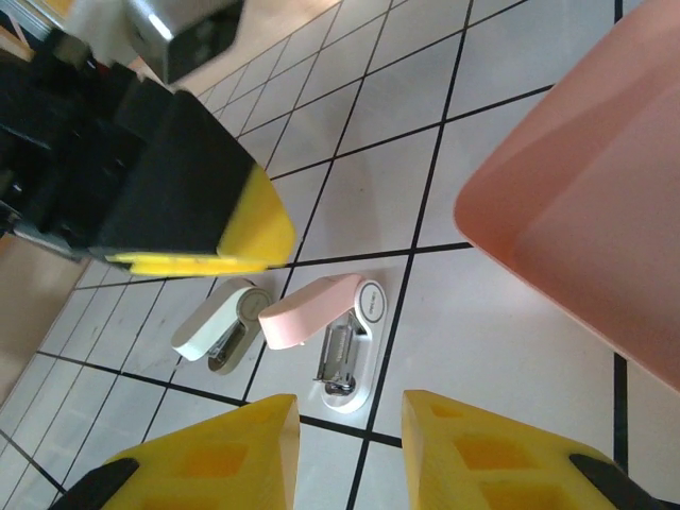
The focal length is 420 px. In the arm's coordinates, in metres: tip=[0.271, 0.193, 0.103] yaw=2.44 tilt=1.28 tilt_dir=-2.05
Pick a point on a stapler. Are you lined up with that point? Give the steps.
Stapler: pixel (343, 345)
Going straight down, the gripper lands at: (508, 496)
Offset right in the image ≈ -0.057 m
Offset up in the image ≈ 0.074 m
Image right, in the arm's axes = (cos(yaw), sin(yaw)) = (cos(2.44), sin(2.44)) = (-0.764, 0.645)
Image up, in the arm's axes = (-sin(yaw), cos(yaw)) = (-0.645, -0.764)
Move = offset right * image right + offset up * image up = -0.057 * (-0.764, 0.645) + 0.074 * (-0.645, -0.764) = (-0.004, -0.093) m
Goal = tip + move = (0.271, 0.193) + (-0.004, -0.093) = (0.267, 0.100) m
Distance to move = sqrt((-0.004)^2 + (-0.093)^2) = 0.093 m
Lined up (within 0.02 m)? 0.093 >= 0.02, so no
